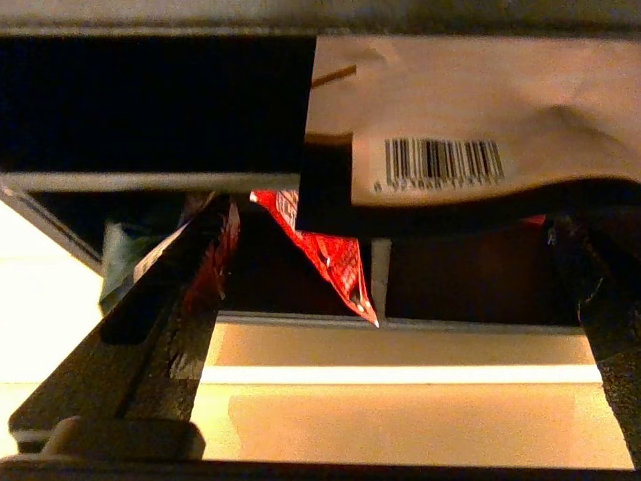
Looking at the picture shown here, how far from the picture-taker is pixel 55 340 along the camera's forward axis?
0.680 feet

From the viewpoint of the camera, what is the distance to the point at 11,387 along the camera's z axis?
20.1cm

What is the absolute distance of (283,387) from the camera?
0.188m

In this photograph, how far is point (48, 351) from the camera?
0.204 m

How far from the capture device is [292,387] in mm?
189

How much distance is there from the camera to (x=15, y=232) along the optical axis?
9.41 inches

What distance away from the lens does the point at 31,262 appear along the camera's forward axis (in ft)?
0.802
